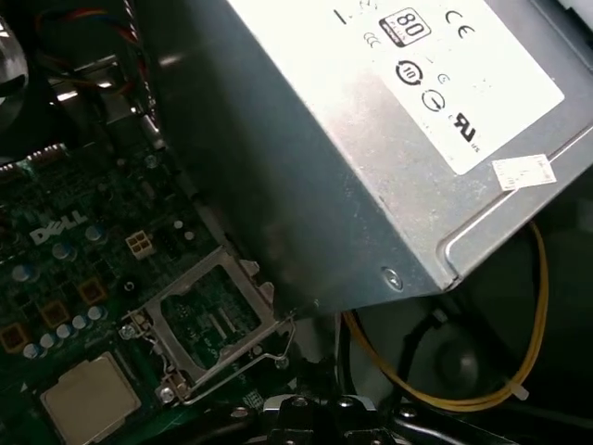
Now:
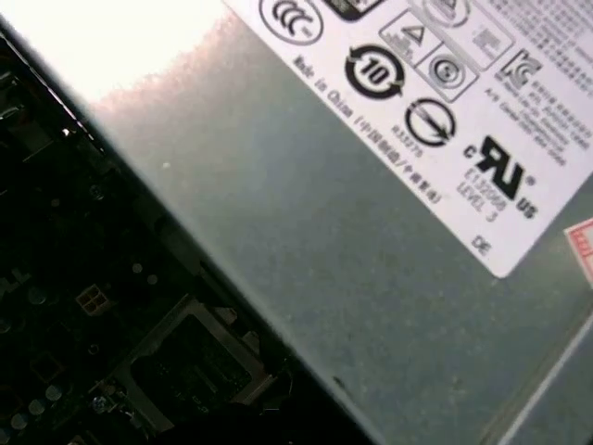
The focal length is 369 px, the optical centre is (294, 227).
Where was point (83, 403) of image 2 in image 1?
[114, 329]
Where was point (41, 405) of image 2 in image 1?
[83, 321]
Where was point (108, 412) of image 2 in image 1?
[136, 337]
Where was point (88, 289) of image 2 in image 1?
[136, 234]
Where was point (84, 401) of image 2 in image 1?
[115, 327]
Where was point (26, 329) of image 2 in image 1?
[77, 260]
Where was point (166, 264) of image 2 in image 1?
[198, 228]
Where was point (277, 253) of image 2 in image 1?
[358, 140]
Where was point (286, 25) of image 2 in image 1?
[369, 43]
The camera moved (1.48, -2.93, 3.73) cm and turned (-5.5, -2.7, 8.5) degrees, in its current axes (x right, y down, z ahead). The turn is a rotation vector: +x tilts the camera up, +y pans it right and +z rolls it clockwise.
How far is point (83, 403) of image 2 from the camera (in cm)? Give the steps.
Same point in image 1: (114, 329)
Lens distortion: small
Without the rotation = (114, 329) rotated by (5.5, 2.7, -8.5) degrees = (153, 313)
Parallax in y = 313 − 403 = -90 px
Pixels from centre = 313 − 227 = 86 px
Depth = (focal length × move down − pixels from centre × move ahead) / parallax = (369 × (-2.93) − 86 × 3.73) / (-90) = (-1081.17 − 320.78) / (-90) = -1401.95 / (-90) = 15.6 cm
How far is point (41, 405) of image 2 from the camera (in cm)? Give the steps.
Same point in image 1: (83, 321)
Lens distortion: small
Without the rotation = (83, 321) rotated by (5.5, 2.7, -8.5) degrees = (123, 310)
Parallax in y = 310 − 405 = -95 px
Pixels from centre = 310 − 227 = 83 px
Depth = (focal length × move down − pixels from centre × move ahead) / parallax = (369 × (-2.93) − 83 × 3.73) / (-95) = (-1081.17 − 309.59) / (-95) = -1390.76 / (-95) = 14.6 cm
